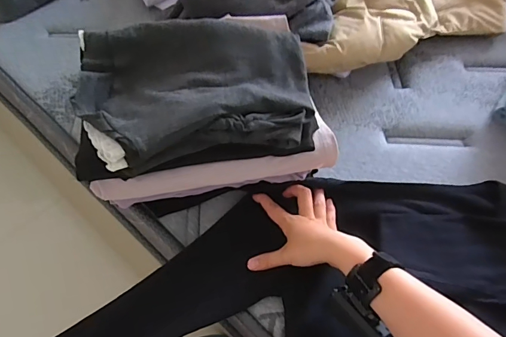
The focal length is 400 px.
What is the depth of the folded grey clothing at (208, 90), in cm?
46.6
